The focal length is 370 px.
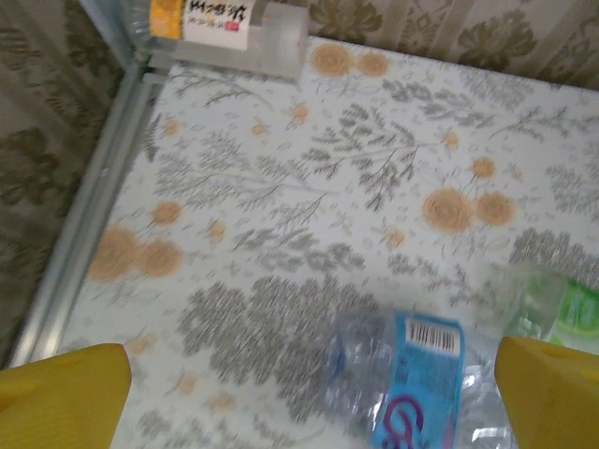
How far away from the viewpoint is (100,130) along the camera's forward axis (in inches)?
14.97

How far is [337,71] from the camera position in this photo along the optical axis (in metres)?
0.35

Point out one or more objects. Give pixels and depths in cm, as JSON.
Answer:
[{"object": "metal rail", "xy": [84, 234], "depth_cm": 32.3}, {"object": "blue-labelled bottle", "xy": [420, 374], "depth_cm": 22.5}]

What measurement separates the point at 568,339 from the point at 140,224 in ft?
1.04

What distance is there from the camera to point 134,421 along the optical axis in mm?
257

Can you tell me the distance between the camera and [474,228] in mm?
304

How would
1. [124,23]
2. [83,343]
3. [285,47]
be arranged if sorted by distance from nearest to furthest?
[83,343]
[285,47]
[124,23]

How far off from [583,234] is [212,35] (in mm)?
354

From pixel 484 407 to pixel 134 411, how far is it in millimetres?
253

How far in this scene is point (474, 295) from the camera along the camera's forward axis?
0.29 m

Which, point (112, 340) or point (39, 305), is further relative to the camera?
point (39, 305)

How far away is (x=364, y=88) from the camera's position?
1.128 ft

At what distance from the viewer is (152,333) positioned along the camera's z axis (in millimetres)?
275

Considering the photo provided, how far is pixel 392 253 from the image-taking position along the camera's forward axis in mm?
297

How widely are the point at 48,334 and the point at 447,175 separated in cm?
35.9

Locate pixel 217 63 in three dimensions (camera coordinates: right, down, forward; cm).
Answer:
(-8.0, -15.3, 34.2)

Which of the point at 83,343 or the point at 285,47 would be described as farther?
the point at 285,47

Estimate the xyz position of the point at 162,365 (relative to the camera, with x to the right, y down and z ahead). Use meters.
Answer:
(-0.104, 0.104, 0.268)
